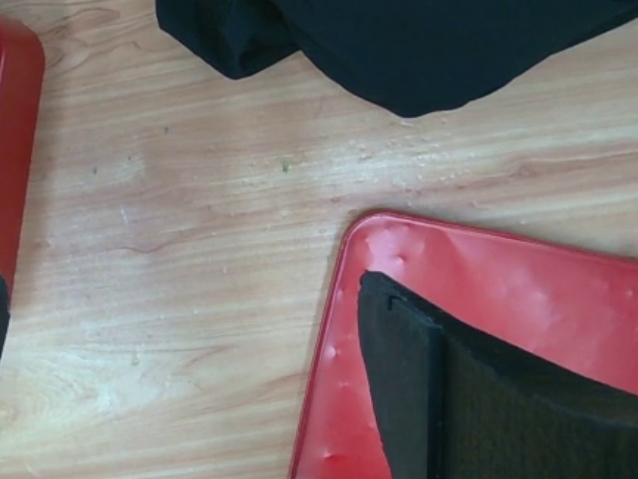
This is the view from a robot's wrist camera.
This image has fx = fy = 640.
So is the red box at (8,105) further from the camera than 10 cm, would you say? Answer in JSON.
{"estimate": true}
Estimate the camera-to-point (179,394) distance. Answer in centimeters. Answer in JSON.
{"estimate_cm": 35.5}
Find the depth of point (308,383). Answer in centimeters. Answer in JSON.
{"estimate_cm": 35.8}
